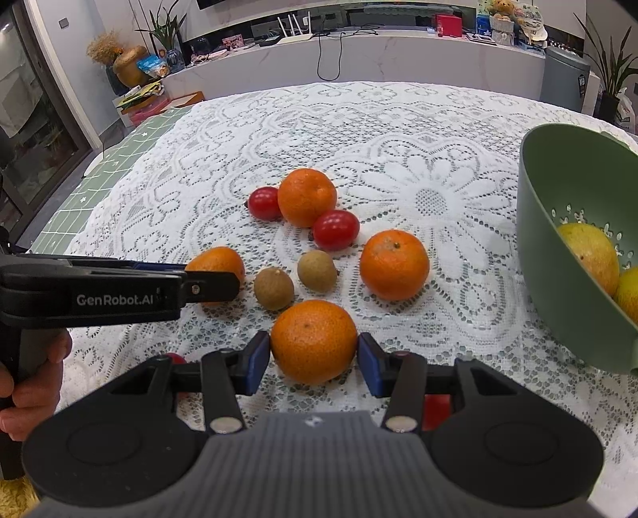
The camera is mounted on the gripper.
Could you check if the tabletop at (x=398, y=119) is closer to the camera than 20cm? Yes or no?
No
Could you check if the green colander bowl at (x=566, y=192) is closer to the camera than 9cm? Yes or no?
No
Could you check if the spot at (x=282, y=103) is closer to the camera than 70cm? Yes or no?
Yes
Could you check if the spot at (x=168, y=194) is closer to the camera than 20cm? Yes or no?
No
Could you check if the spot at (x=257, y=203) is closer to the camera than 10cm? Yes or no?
No
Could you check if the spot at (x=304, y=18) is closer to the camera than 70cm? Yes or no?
No
